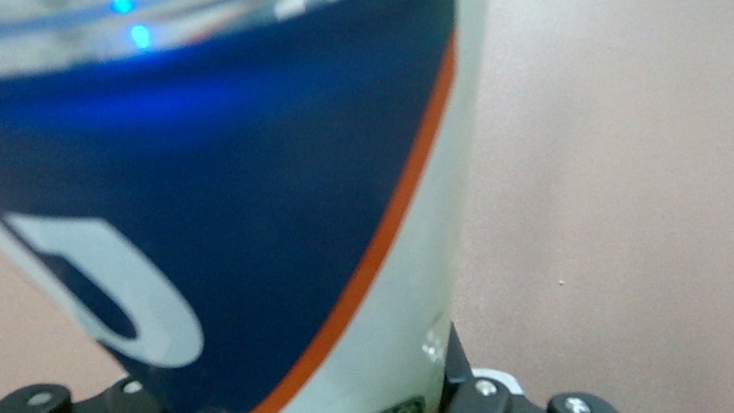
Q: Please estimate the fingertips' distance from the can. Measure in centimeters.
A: 12.5
